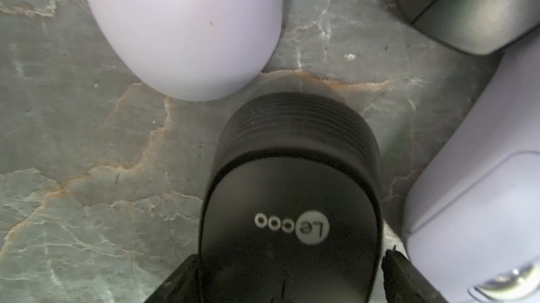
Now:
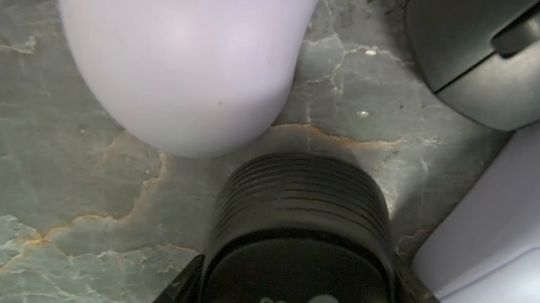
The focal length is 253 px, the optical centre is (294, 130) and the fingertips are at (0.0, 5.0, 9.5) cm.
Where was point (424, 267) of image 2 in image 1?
[415, 204]
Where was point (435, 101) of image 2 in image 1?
[418, 40]
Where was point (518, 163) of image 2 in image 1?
[500, 90]
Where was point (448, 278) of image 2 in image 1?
[435, 201]
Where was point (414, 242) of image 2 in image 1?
[406, 183]
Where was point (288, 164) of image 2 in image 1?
[279, 100]
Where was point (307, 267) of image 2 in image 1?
[298, 181]
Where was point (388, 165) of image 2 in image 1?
[377, 106]
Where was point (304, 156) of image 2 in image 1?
[295, 95]
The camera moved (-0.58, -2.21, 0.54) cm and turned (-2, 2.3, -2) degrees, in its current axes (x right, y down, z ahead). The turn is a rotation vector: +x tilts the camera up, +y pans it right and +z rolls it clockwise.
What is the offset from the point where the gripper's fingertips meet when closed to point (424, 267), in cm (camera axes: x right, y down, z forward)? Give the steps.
Match in image 1: (415, 204)
Lens distortion: small
Without the rotation = (415, 204) rotated by (2, -2.3, 2) degrees = (399, 197)
Parallax in y = 197 − 267 = -70 px
Pixels from centre = 197 − 130 = 67 px
Depth = (focal length × move down − pixels from centre × move ahead) ÷ parallax = (253 × (-2.21) − 67 × 0.54) ÷ (-70) = (-559.13 − 36.18) ÷ (-70) = -595.31 ÷ (-70) = 8.5 cm
Right of the camera ≈ 4.4 cm
Down from the camera ≈ 4.3 cm
Offset = (right, down, depth) − fingertips = (4.4, 4.3, 8.5) − (0.0, 5.0, 9.5) = (4.4, -0.7, -1.0) cm
Between the fingers? maybe
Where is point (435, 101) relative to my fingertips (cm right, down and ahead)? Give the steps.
Match in image 1: (418, 40)
Lens distortion: small
Without the rotation = (418, 40) rotated by (2, -2.3, 2) degrees = (410, 36)
Parallax in y = 36 − 101 = -65 px
Pixels from centre = 36 − 130 = -94 px
Depth = (focal length × move down − pixels from centre × move ahead) ÷ parallax = (253 × (-2.21) − (-94) × 0.54) ÷ (-65) = (-559.13 − (-50.76)) ÷ (-65) = -508.37 ÷ (-65) = 7.8 cm
Right of the camera = (x − centre x) × depth ÷ focal length = (435 − 294) × 7.8 ÷ 253 = 4.3 cm
Down from the camera = (y − centre y) × depth ÷ focal length = (101 − 130) × 7.8 ÷ 253 = -0.9 cm
Offset = (right, down, depth) − fingertips = (4.3, -0.9, 7.8) − (0.0, 5.0, 9.5) = (4.3, -5.9, -1.7) cm
Between the fingers? no
